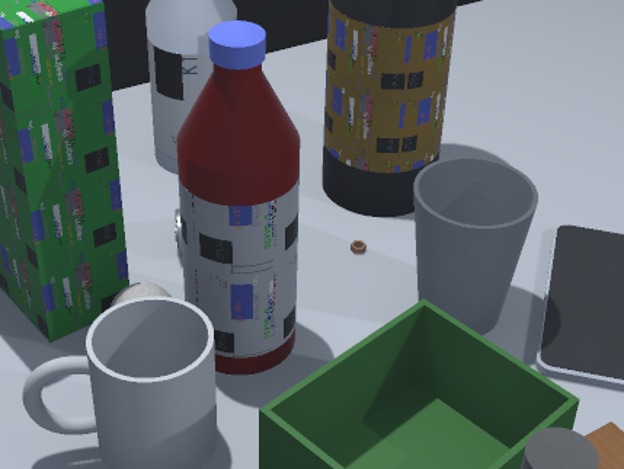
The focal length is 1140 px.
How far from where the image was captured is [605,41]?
3.523ft

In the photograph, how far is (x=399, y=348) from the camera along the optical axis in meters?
0.665

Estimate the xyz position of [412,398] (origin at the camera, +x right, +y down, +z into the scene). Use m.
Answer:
(0.061, 0.100, 0.690)

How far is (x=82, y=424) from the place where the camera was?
2.101 ft

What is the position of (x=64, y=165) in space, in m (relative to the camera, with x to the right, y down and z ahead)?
(-0.142, -0.040, 0.660)

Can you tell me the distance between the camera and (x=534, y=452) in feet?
1.502

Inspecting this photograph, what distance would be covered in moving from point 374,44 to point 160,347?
0.250 m

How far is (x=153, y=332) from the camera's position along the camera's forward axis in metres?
0.654

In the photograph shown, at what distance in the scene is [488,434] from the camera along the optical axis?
0.668 metres

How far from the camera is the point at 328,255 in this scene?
0.803 metres

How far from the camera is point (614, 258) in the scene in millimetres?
796

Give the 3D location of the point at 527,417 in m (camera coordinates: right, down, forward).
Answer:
(0.121, 0.103, 0.636)

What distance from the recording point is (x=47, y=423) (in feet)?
2.074
